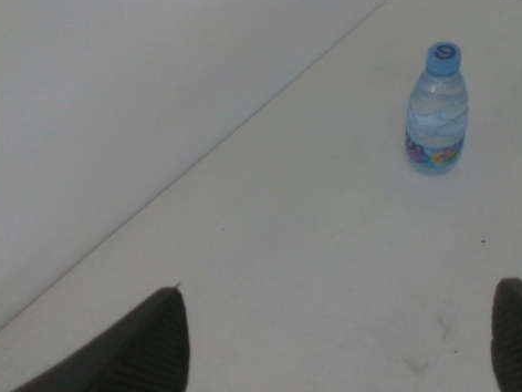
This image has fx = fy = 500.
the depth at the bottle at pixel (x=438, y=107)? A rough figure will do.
approx. 48 cm
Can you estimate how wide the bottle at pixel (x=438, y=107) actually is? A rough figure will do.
approx. 6 cm
